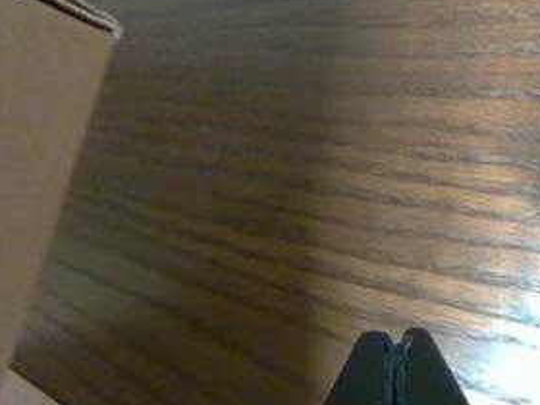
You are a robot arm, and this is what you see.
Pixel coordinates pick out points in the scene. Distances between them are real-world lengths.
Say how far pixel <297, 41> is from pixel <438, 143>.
About 49 millimetres.
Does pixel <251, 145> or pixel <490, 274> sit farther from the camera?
Pixel <251, 145>.
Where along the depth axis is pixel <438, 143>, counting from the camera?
About 129 millimetres.
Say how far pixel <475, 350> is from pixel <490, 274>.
About 16 millimetres.
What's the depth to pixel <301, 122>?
About 158 millimetres.
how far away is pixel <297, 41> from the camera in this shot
About 157 millimetres.
